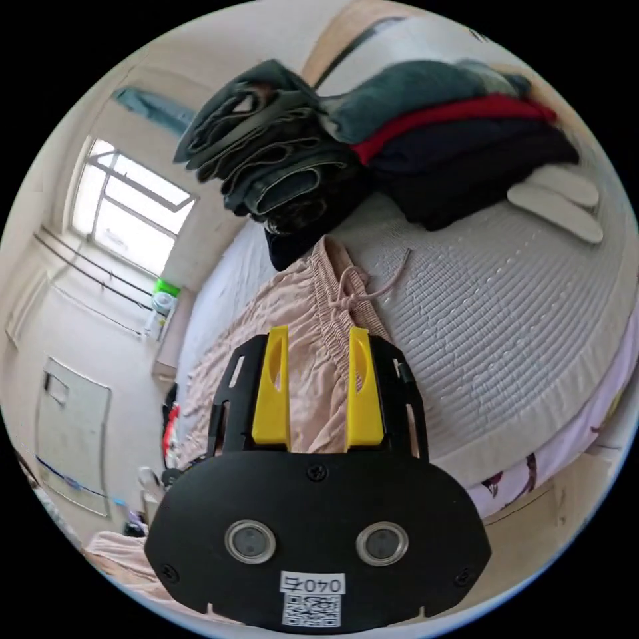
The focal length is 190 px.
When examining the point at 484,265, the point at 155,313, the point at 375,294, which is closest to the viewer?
the point at 484,265

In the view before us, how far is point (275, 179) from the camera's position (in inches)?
9.77

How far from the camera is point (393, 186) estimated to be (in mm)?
207

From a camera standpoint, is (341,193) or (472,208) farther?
(341,193)

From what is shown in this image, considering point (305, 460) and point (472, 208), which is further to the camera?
point (472, 208)

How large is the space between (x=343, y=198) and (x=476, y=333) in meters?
0.376

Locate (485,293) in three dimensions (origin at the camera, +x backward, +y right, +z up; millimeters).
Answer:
(-147, 168, 35)

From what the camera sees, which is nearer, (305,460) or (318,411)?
(305,460)

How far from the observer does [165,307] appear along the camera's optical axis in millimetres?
1684

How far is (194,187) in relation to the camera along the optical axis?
1256 mm

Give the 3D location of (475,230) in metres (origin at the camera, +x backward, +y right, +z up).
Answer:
(-0.171, 0.195, 0.122)

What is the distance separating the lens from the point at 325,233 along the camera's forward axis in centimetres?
41.4

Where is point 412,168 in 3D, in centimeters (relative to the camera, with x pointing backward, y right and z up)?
(-15.9, 10.7, 18.8)

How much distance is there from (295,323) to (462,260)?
26.9 cm

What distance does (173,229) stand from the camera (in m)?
1.593

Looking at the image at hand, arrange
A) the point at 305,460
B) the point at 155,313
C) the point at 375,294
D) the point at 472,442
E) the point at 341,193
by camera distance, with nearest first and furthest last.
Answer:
the point at 305,460
the point at 472,442
the point at 375,294
the point at 341,193
the point at 155,313

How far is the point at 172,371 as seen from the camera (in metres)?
1.449

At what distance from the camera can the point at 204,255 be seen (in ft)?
5.922

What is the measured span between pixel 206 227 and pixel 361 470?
226.6 centimetres

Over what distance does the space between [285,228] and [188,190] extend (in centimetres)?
187.0

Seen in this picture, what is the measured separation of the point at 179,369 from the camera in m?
1.287

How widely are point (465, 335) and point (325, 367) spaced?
16.4 cm

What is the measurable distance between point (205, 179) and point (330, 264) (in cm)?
27.1
